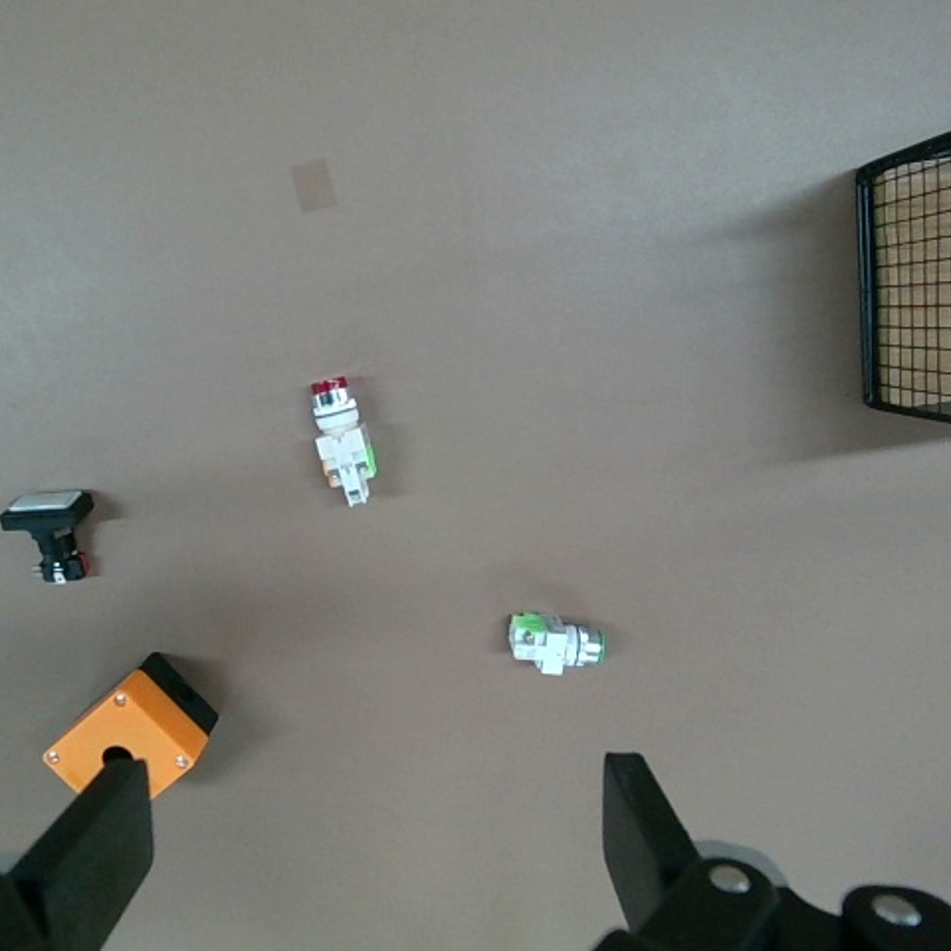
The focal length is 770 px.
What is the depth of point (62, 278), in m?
0.505
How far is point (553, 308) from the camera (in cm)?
50.9
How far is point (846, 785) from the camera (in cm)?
58.3
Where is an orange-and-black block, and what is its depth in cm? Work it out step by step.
Location: (153, 718)
Opposite edges: (99, 704), (173, 782)
Span in pixels = √((173 - 99)² + (782 - 704)²) = 108 px
Actual span ≈ 7.0 cm
Depth = focal length · actual span / span in pixels = 770 · 7.0 / 108 = 49.9 cm
